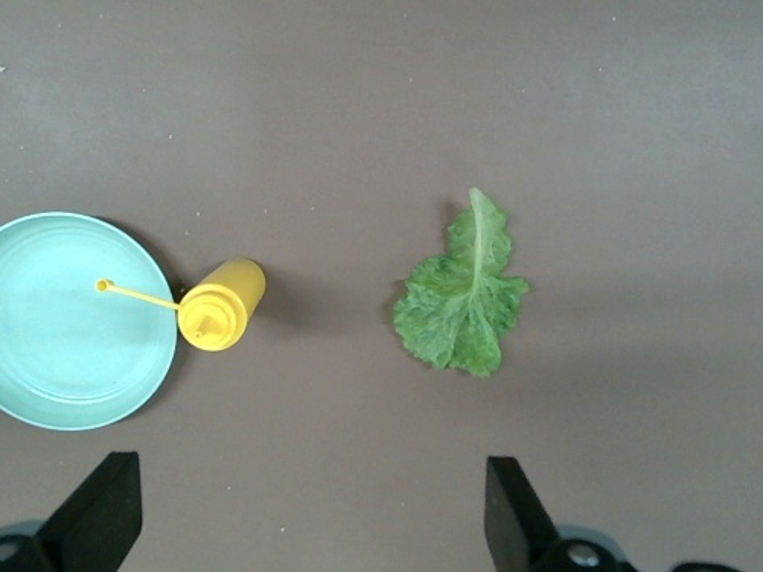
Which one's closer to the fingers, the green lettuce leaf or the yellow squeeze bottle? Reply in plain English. closer: the yellow squeeze bottle
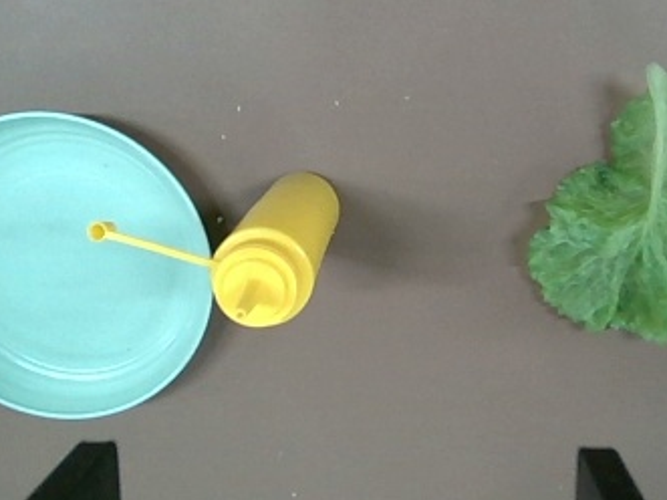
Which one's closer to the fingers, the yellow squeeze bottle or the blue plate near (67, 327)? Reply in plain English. closer: the yellow squeeze bottle
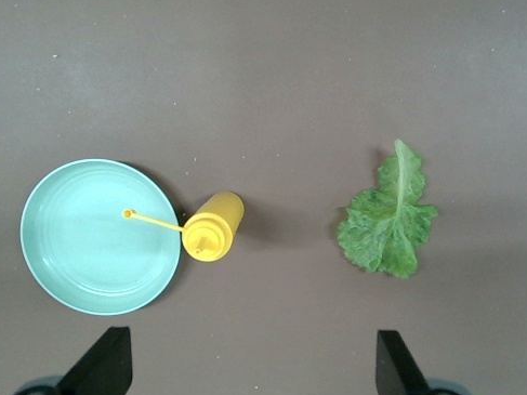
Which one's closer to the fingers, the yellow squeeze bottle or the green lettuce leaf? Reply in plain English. closer: the yellow squeeze bottle
